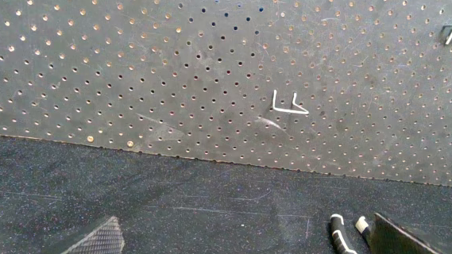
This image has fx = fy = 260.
the pegboard at (144, 72) in-plane TCP correction: 13.2 centimetres left; 0.2 centimetres up
TCP to the pegboard at (144, 72) along tool axis: 24.0 centimetres
